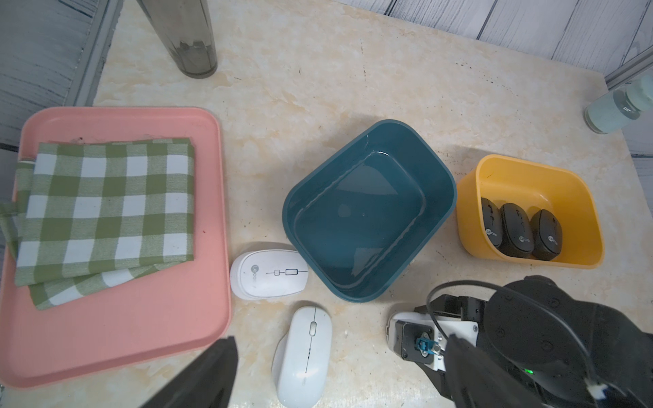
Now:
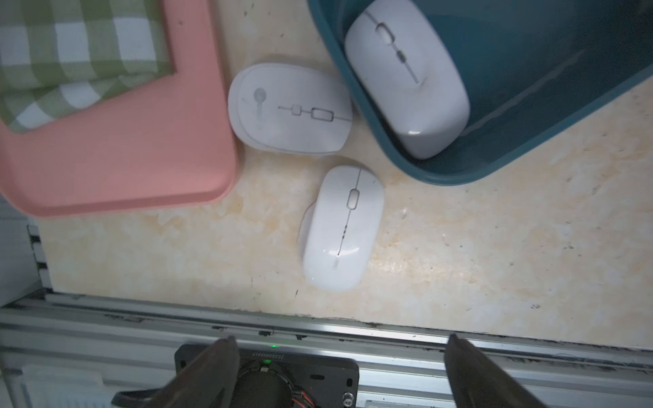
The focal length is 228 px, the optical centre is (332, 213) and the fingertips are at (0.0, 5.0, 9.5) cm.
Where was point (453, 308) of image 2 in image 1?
[392, 406]
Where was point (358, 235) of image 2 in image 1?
[318, 355]
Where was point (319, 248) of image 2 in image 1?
[290, 371]
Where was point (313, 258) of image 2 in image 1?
[286, 382]
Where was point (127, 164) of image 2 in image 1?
[133, 325]
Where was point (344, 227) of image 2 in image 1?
[308, 350]
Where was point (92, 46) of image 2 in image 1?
[143, 248]
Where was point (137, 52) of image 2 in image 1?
[175, 251]
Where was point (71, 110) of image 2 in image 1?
[103, 288]
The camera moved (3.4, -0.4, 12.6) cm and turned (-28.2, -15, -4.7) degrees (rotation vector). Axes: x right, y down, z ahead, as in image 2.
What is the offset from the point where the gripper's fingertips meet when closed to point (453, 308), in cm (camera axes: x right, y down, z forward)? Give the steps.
Same point in image 1: (392, 406)
Lens distortion: small, but non-square pixels can throw off triangulation
Depth by eye ≈ 22.9 cm
Right of the camera ≈ 12.2 cm
Down from the camera ≈ 8.9 cm
From the fingertips = (right, down, depth) − fingertips = (12.2, 8.9, 22.9) − (0.0, 5.0, 9.5) = (12.2, 3.9, 13.4) cm
Between the fingers? no
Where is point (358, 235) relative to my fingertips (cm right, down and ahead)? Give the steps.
Same point in image 1: (318, 355)
Lens distortion: small, but non-square pixels can throw off triangulation
Depth by eye ≈ 18.8 cm
Right of the camera = (x − centre x) × depth / focal length = (358 − 332) × 18.8 / 228 = 2.1 cm
Down from the camera = (y − centre y) × depth / focal length = (235 − 213) × 18.8 / 228 = 1.8 cm
From the fingertips = (right, down, depth) − fingertips = (2.1, 1.8, 18.8) − (0.0, 5.0, 9.5) = (2.1, -3.2, 9.3) cm
Between the fingers? no
